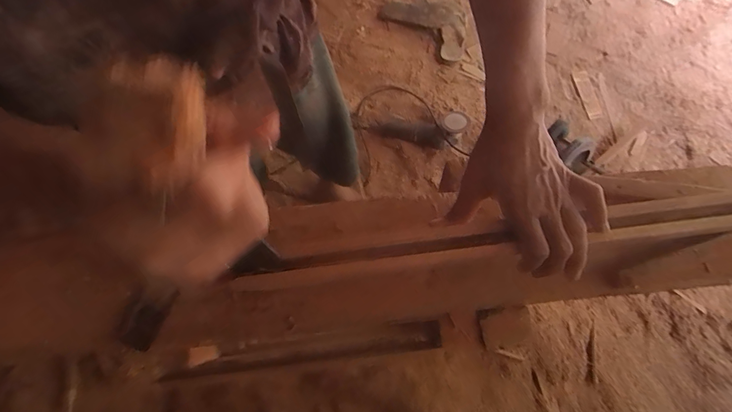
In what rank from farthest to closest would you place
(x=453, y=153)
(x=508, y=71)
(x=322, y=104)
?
(x=453, y=153)
(x=322, y=104)
(x=508, y=71)

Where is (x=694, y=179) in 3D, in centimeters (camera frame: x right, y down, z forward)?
(42.9, -3.4, 48.6)

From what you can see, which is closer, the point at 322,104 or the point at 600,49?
the point at 322,104

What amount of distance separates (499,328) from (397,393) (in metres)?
0.58

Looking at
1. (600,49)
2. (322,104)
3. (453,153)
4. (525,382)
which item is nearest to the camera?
(322,104)

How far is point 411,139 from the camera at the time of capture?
1278mm

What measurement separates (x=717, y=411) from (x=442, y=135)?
1.06 m

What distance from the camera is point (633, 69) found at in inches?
51.65

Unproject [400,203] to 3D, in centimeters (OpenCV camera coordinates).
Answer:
(4.7, -0.3, 50.7)

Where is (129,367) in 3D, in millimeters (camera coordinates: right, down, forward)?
(-297, 202, 466)

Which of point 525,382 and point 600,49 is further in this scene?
point 600,49

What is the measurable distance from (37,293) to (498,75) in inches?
23.23

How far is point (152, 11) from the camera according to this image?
250 mm

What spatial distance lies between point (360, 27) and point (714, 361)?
151.4cm

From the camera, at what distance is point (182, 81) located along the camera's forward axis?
158mm

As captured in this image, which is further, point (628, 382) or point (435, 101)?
point (435, 101)

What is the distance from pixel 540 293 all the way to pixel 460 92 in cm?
99.7

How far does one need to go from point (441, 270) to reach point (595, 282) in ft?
0.62

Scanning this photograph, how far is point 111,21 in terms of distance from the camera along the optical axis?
0.796 ft

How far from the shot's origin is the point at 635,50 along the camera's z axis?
1331 millimetres

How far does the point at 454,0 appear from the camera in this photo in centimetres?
140.9

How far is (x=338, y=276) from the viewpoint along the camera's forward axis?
0.47m

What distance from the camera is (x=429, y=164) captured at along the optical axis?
1.25 m
